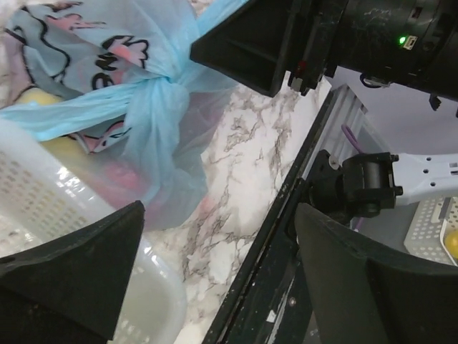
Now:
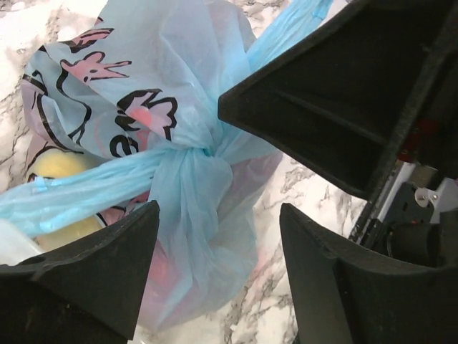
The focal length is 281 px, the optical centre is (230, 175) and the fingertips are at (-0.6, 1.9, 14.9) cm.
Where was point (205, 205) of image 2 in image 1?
[171, 118]
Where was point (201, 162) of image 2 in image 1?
[167, 86]
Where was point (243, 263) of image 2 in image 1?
[197, 185]
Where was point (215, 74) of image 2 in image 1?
[174, 29]
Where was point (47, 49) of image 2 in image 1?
[29, 8]
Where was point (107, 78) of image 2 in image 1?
[90, 28]
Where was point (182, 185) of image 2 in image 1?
[153, 104]
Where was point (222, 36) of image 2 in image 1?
[178, 7]
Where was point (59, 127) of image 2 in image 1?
[39, 72]
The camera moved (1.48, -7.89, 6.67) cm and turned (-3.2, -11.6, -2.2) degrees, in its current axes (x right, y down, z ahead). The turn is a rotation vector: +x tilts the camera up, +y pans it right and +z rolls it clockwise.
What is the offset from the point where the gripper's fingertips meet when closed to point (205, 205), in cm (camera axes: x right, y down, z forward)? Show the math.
In image 1: (171, 118)
Lens distortion: small
With the camera's turn undone = (171, 118) rotated by (3.2, 11.6, 2.2) degrees = (231, 102)
Shift in y = 102 - 205 = -103 px
Pixels from centre = 102 - 175 = -73 px
Depth = (focal length · move down - pixels from centre · move ahead) / shift = (281 · (-7.89) - (-73) · 6.67) / (-103) = (-2217.09 - (-486.91)) / (-103) = -1730.18 / (-103) = 16.8 cm
Right of the camera = (x - centre x) · depth / focal length = (205 - 230) · 16.8 / 281 = -1.5 cm
Down from the camera = (y - centre y) · depth / focal length = (205 - 175) · 16.8 / 281 = 1.8 cm
Offset = (right, down, depth) - fingertips = (-1.5, 1.8, 16.8) - (-0.6, 1.9, 14.9) = (-0.9, -0.1, 1.9) cm
Between the fingers? maybe
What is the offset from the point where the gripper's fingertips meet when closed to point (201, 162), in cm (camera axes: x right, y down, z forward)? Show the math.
In image 1: (167, 86)
Lens distortion: small
With the camera's turn undone = (167, 86) rotated by (3.2, 11.6, 2.2) degrees = (228, 69)
Shift in y = 69 - 162 = -93 px
Pixels from centre = 69 - 175 = -106 px
Depth = (focal length · move down - pixels from centre · move ahead) / shift = (281 · (-7.89) - (-106) · 6.67) / (-93) = (-2217.09 - (-707.02)) / (-93) = -1510.07 / (-93) = 16.2 cm
Right of the camera = (x - centre x) · depth / focal length = (201 - 230) · 16.2 / 281 = -1.7 cm
Down from the camera = (y - centre y) · depth / focal length = (162 - 175) · 16.2 / 281 = -0.7 cm
Offset = (right, down, depth) - fingertips = (-1.7, -0.7, 16.2) - (-0.6, 1.9, 14.9) = (-1.1, -2.6, 1.3) cm
Between the fingers? no
